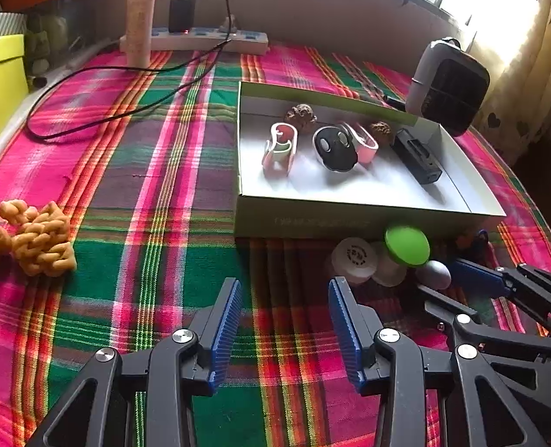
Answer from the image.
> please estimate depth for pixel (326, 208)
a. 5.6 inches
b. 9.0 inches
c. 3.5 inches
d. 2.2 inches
a
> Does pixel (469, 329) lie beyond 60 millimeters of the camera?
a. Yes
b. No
a
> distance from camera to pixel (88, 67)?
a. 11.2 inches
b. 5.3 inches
a
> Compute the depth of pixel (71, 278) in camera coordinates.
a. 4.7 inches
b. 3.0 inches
a
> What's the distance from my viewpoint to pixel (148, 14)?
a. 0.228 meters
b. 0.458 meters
a
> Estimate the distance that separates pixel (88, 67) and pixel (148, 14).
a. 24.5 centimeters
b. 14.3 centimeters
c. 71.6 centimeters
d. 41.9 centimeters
b
